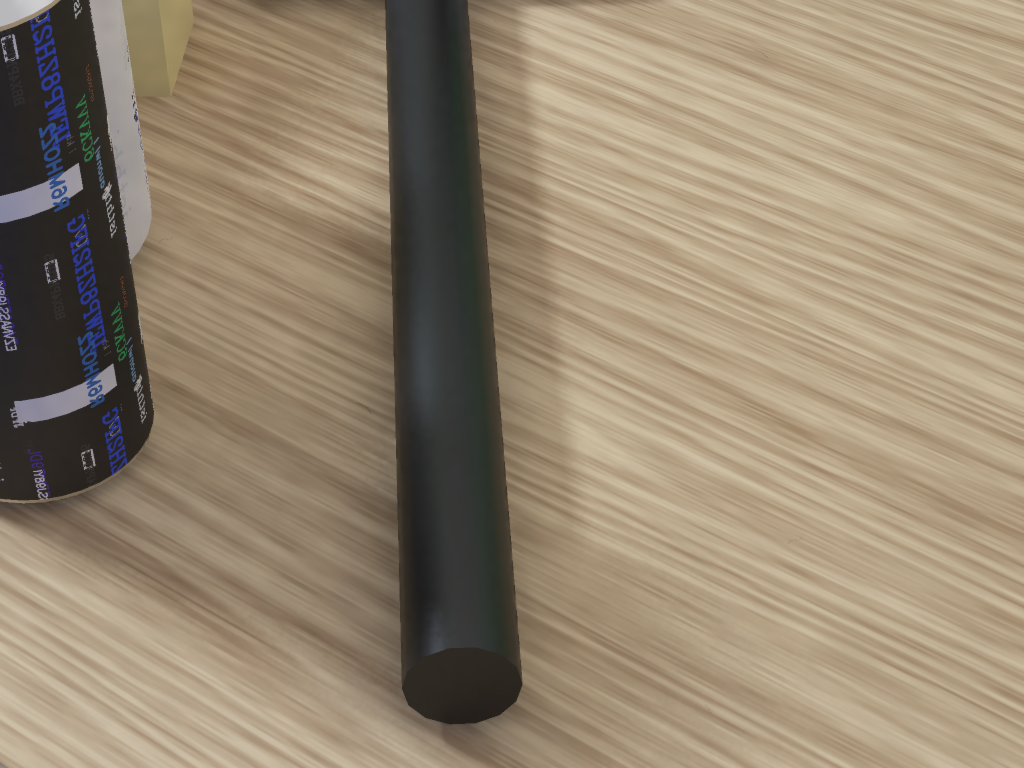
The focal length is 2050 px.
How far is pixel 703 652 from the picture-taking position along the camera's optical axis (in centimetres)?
44.9

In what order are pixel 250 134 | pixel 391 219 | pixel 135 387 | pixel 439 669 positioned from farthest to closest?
pixel 250 134 > pixel 391 219 > pixel 135 387 > pixel 439 669

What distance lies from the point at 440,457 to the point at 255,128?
0.175m

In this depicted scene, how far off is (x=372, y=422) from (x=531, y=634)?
3.09 inches

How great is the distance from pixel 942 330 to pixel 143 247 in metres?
0.213

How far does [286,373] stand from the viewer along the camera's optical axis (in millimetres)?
517

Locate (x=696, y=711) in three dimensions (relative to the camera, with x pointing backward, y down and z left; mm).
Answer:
(-437, 70, -39)

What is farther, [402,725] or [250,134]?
[250,134]

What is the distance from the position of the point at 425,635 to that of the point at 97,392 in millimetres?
101

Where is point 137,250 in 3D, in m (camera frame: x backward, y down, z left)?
(-0.543, -0.035, 0.099)

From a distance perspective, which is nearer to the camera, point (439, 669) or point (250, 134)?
point (439, 669)

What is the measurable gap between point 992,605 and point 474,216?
0.165 meters

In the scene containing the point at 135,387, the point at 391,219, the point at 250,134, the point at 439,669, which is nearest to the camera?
the point at 439,669

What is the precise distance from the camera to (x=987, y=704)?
1.437 ft

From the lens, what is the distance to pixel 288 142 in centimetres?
59.1

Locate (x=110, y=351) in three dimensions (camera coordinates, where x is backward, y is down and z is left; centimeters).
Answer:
(-46.2, -0.7, 9.0)

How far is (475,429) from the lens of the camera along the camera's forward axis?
0.466 metres

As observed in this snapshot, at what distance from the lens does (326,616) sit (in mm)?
456

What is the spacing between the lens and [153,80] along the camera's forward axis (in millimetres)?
604

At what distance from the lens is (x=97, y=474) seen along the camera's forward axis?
0.479 metres

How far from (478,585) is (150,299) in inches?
6.04

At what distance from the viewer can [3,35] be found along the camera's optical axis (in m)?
0.397
